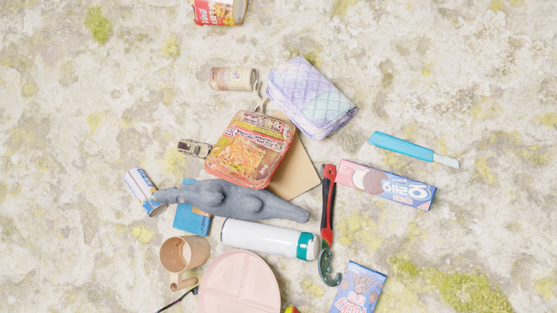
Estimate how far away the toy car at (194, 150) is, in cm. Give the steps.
Opposite edges: (177, 144), (210, 152)
True size: about 8.6 cm
Size in the image = sqrt((210 - 177)^2 + (152 - 144)^2) = 34 px
Focal length: about 400 px
Depth = focal length * true size / size in the image = 400 * 8.6 / 34 = 101.2 cm
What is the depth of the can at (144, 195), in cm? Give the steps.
Opposite edges: (129, 169), (159, 214)
True size: about 14.1 cm
Size in the image = sqrt((159 - 129)^2 + (214 - 169)^2) = 54 px
Depth = focal length * true size / size in the image = 400 * 14.1 / 54 = 104.4 cm
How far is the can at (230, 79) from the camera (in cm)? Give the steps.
Opposite edges: (208, 77), (257, 79)
True size: about 12.4 cm
Size in the image = sqrt((257 - 208)^2 + (79 - 77)^2) = 49 px
Depth = focal length * true size / size in the image = 400 * 12.4 / 49 = 101.2 cm
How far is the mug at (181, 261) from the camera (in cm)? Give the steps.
Opposite edges: (177, 236), (177, 291)
True size: about 13.0 cm
Size in the image = 291 - 236 = 55 px
Depth = focal length * true size / size in the image = 400 * 13.0 / 55 = 94.5 cm
